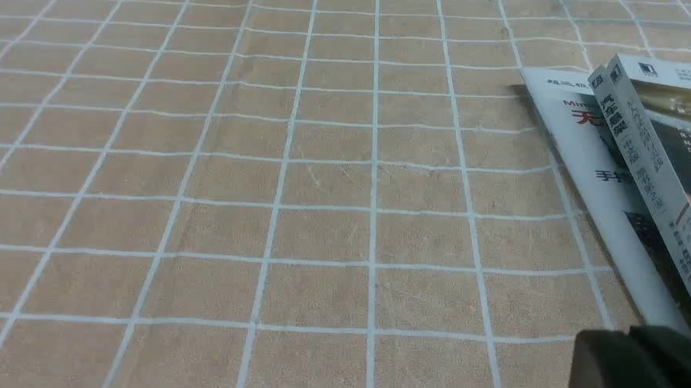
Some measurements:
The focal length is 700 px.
[request] Which of the point at [546, 270] and the point at [106, 102] is at the greater distance from the camera? Tell me briefly.
[reply] The point at [106, 102], I'd say.
[request] Which of the point at [360, 77] and the point at [448, 306] is at the greater distance from the camera? Tell me briefly.
[reply] The point at [360, 77], I'd say.
[request] Which of the point at [379, 90] and the point at [508, 193] is at the greater distance from the camera? Tell me briefly.
[reply] The point at [379, 90], I'd say.
[request] Camera distance of the point at [209, 68], in inches? Tell me briefly.
[reply] Looks like 19.7 inches.
[request] How far does the point at [106, 102] sit from the point at [209, 68], in inches? Answer in a sentence.
[reply] My estimate is 3.0 inches.
